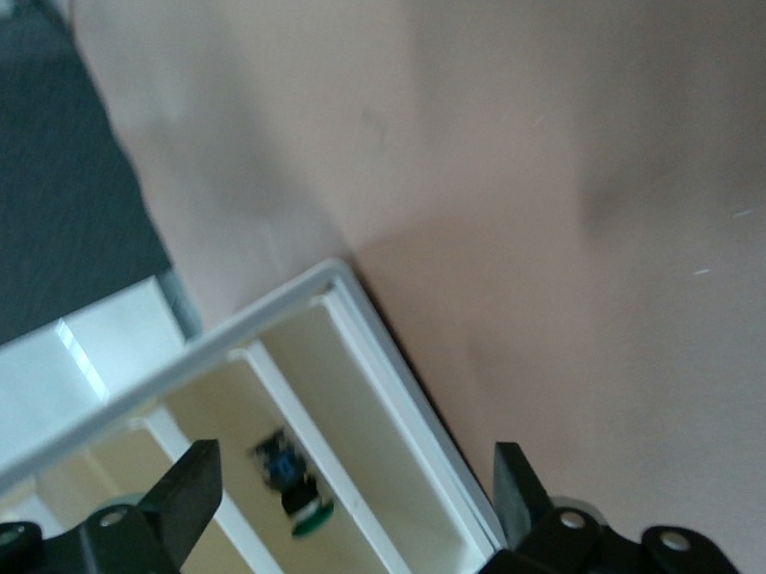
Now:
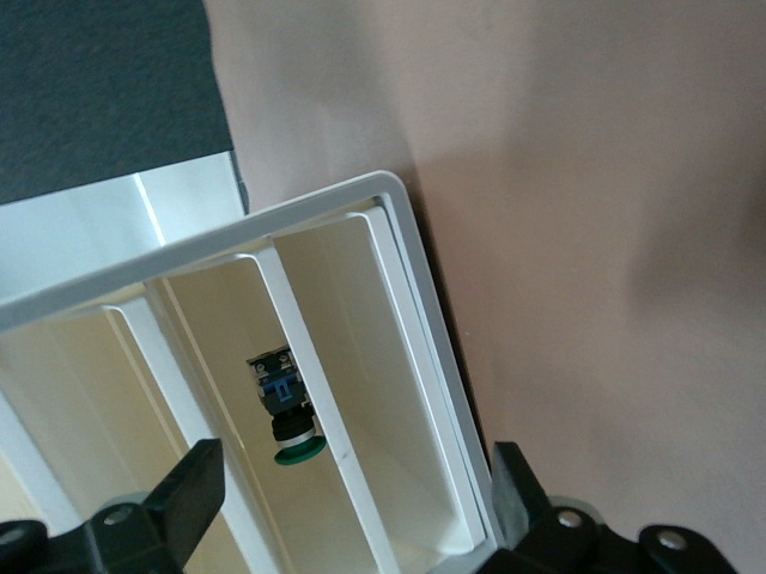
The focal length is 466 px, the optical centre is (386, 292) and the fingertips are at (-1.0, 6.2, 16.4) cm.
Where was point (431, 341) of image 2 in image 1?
[402, 387]
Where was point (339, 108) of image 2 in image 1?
[278, 219]
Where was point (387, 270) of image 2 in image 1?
[352, 339]
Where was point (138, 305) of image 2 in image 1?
[159, 414]
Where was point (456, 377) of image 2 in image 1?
[431, 413]
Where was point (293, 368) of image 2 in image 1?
[290, 445]
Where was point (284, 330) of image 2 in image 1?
[281, 409]
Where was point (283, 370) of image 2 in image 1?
[281, 450]
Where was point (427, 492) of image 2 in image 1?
[440, 535]
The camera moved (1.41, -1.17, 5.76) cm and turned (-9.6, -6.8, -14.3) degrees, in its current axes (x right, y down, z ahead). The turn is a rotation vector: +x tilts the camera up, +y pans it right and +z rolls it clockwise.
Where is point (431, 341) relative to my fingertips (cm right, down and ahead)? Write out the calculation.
Match in image 1: (402, 387)
Lens distortion: small
Without the rotation = (402, 387) rotated by (9.6, 6.8, 14.3) degrees = (442, 317)
Disparity in y = 317 - 341 = -24 px
Pixels from centre = 317 - 292 = 25 px
Depth = (focal length · move down - pixels from centre · move ahead) / disparity = (466 · (-1.17) - 25 · 5.76) / (-24) = (-545.22 - 144) / (-24) = -689.22 / (-24) = 28.7 cm
Right of the camera = (x - centre x) · depth / focal length = (431 - 386) · 28.7 / 466 = 2.8 cm
Down from the camera = (y - centre y) · depth / focal length = (341 - 292) · 28.7 / 466 = 3.0 cm
From the fingertips = (right, down, depth) - fingertips = (2.8, 3.0, 28.7) - (-1.0, 6.2, 16.4) = (3.8, -3.2, 12.3) cm
Between the fingers? no
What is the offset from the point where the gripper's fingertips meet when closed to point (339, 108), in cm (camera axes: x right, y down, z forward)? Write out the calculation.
Match in image 1: (278, 219)
Lens distortion: small
Without the rotation = (278, 219) rotated by (9.6, 6.8, 14.3) degrees = (363, 120)
Disparity in x = 363 - 339 = 24 px
Pixels from centre = 363 - 386 = -23 px
Depth = (focal length · move right - pixels from centre · move ahead) / disparity = (466 · 1.41 - (-23) · 5.76) / 24 = (657.06 - (-132.48)) / 24 = 789.54 / 24 = 32.9 cm
Right of the camera = (x - centre x) · depth / focal length = (339 - 386) · 32.9 / 466 = -3.3 cm
Down from the camera = (y - centre y) · depth / focal length = (108 - 292) · 32.9 / 466 = -13.0 cm
From the fingertips = (right, down, depth) - fingertips = (-3.3, -13.0, 32.9) - (-1.0, 6.2, 16.4) = (-2.3, -19.2, 16.5) cm
Between the fingers? no
